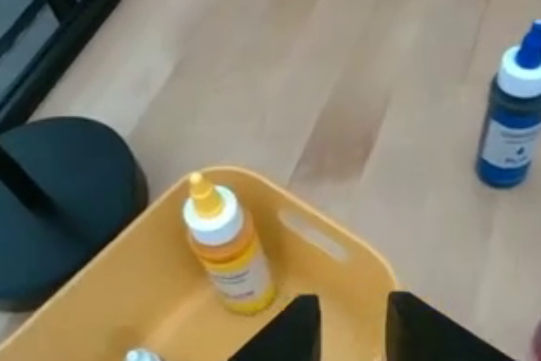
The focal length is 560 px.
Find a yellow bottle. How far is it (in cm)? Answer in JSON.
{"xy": [224, 240], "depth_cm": 27.6}
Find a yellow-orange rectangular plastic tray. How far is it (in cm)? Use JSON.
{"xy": [136, 301], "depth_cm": 31.9}
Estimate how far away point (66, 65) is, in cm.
49.7
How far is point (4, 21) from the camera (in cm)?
196.4
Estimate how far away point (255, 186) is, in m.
0.306
